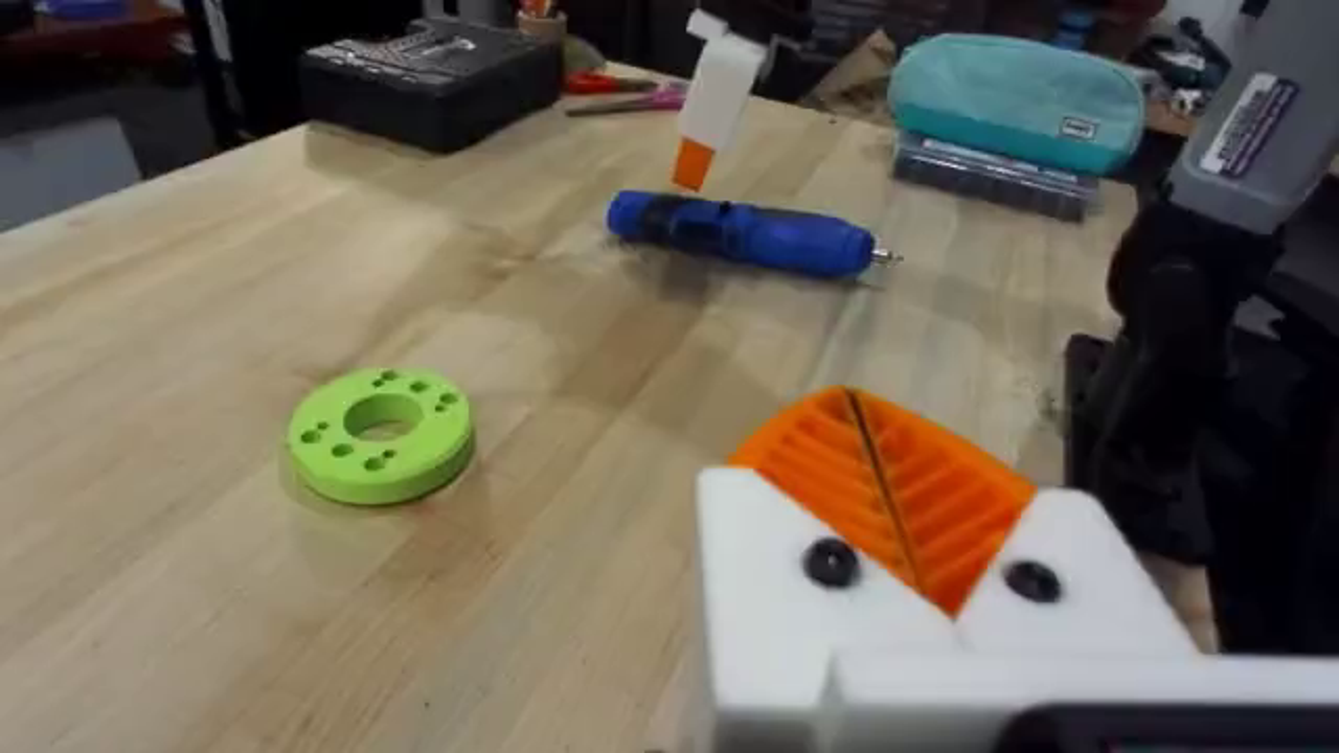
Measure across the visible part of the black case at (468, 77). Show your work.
True span ≈ 26.9 cm
Opposite edges: (307, 113), (562, 57)
Span in the image = sqrt((562 - 307)^2 + (113 - 57)^2) = 261 px
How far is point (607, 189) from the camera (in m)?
0.682
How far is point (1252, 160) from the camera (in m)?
0.343
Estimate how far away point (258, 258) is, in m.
0.531
